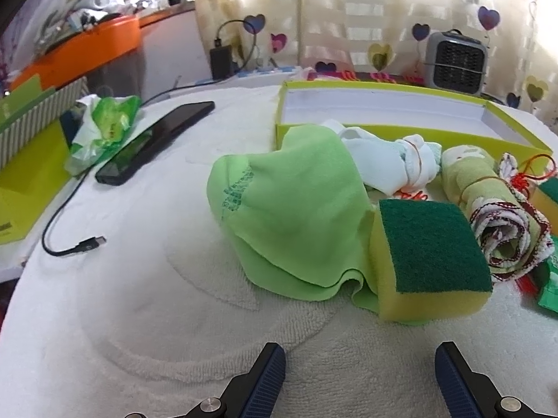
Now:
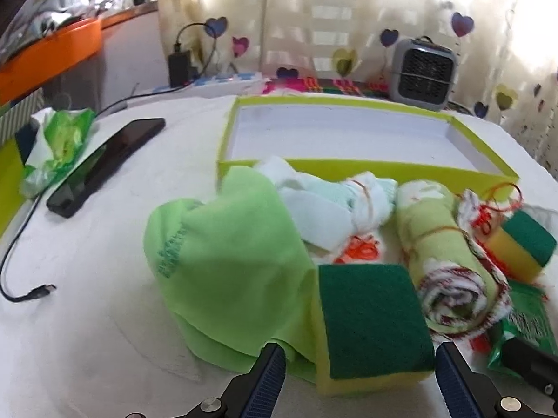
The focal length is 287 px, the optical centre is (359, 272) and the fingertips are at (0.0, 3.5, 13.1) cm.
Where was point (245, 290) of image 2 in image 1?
[310, 223]
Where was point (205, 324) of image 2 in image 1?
[268, 252]
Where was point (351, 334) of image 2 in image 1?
[416, 253]
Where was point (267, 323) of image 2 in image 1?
[329, 255]
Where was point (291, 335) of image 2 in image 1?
[353, 266]
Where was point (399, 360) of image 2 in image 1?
[461, 278]
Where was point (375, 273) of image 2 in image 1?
[432, 207]
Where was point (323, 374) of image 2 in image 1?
[386, 295]
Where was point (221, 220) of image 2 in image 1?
[288, 160]
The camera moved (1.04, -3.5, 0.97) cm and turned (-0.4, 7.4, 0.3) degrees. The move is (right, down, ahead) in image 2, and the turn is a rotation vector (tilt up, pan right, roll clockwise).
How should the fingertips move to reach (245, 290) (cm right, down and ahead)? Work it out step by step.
Match in image 1: (310, 223)
Lens distortion: small
Without the rotation = (310, 223) rotated by (0.4, -7.4, -0.3) degrees = (270, 220)
Disparity in y = 220 - 290 = -70 px
Pixels from centre = 220 - 272 = -52 px
Depth = (focal length * move down - pixels from centre * move ahead) / disparity = (287 * (-3.5) - (-52) * 0.97) / (-70) = (-1004.5 - (-50.44)) / (-70) = -954.06 / (-70) = 13.6 cm
Right of the camera: about -5.7 cm
Down from the camera: about 0.9 cm
From the fingertips = (right, down, depth) - fingertips = (-5.7, 0.9, 13.6) - (0.0, 3.5, 13.1) = (-5.7, -2.6, 0.5) cm
Would closing now pinch that exact spot? no
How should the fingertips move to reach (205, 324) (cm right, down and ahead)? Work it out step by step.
Match in image 1: (268, 252)
Lens distortion: too large to triangulate
Depth by eye: about 12.0 cm
Right of the camera: about -7.3 cm
Down from the camera: about 2.4 cm
From the fingertips = (right, down, depth) - fingertips = (-7.3, 2.4, 12.0) - (0.0, 3.5, 13.1) = (-7.3, -1.1, -1.1) cm
Would closing now pinch that exact spot? no
